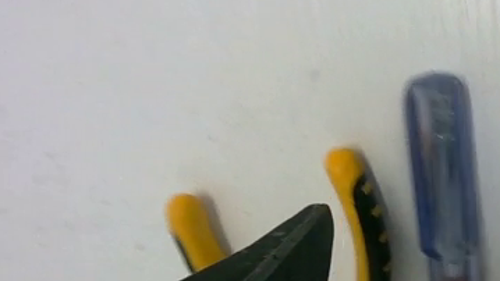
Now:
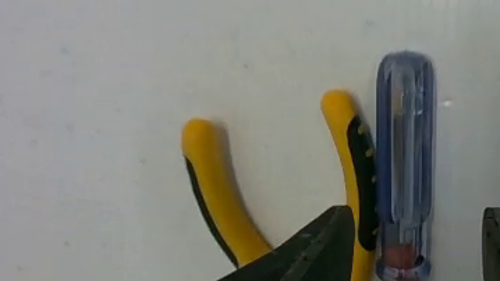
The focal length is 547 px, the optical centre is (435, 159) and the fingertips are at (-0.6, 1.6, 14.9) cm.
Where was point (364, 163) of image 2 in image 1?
[371, 222]
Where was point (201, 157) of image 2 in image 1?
[190, 233]
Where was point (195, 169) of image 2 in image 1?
[185, 245]
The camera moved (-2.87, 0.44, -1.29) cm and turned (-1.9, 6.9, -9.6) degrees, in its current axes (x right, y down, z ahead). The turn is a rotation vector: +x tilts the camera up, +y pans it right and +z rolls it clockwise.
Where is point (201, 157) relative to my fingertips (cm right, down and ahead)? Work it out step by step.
Same point in image 1: (190, 233)
Lens distortion: small
With the camera's turn undone = (190, 233) rotated by (1.9, -6.9, 9.6) degrees = (99, 169)
Shift in x = 99 − 201 = -102 px
Pixels from centre = 99 − 435 = -336 px
Depth = (focal length × move right − pixels from centre × move ahead) ÷ shift = (547 × (-2.87) − (-336) × (-1.29)) ÷ (-102) = (-1569.89 − 433.44) ÷ (-102) = -2003.33 ÷ (-102) = 19.6 cm
Right of the camera = (x − centre x) × depth ÷ focal length = (201 − 435) × 19.6 ÷ 547 = -8.4 cm
Down from the camera = (y − centre y) × depth ÷ focal length = (157 − 159) × 19.6 ÷ 547 = -0.1 cm
Offset = (right, down, depth) − fingertips = (-8.4, -0.1, 19.6) − (-0.6, 1.6, 14.9) = (-7.8, -1.7, 4.7) cm
Between the fingers? no
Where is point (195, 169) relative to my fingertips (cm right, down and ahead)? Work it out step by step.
Same point in image 1: (185, 245)
Lens distortion: small
With the camera's turn undone = (185, 245) rotated by (1.9, -6.9, 9.6) degrees = (91, 180)
Shift in x = 91 − 195 = -104 px
Pixels from centre = 91 − 435 = -344 px
Depth = (focal length × move right − pixels from centre × move ahead) ÷ shift = (547 × (-2.87) − (-344) × (-1.29)) ÷ (-104) = (-1569.89 − 443.76) ÷ (-104) = -2013.65 ÷ (-104) = 19.4 cm
Right of the camera = (x − centre x) × depth ÷ focal length = (195 − 435) × 19.4 ÷ 547 = -8.5 cm
Down from the camera = (y − centre y) × depth ÷ focal length = (169 − 159) × 19.4 ÷ 547 = 0.4 cm
Offset = (right, down, depth) − fingertips = (-8.5, 0.4, 19.4) − (-0.6, 1.6, 14.9) = (-7.9, -1.2, 4.5) cm
Between the fingers? no
